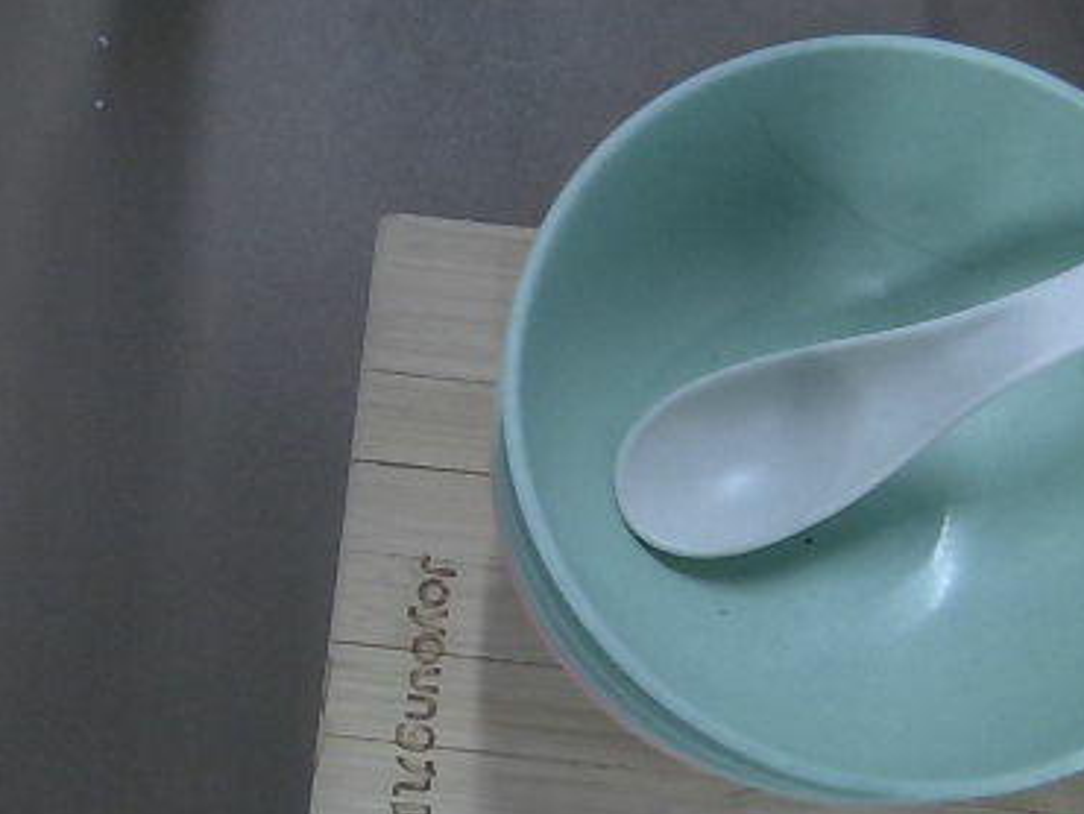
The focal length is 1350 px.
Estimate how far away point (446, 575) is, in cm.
33.0
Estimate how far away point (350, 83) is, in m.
0.354
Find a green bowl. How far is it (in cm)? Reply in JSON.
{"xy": [982, 630], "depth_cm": 26.5}
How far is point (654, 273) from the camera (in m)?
0.265
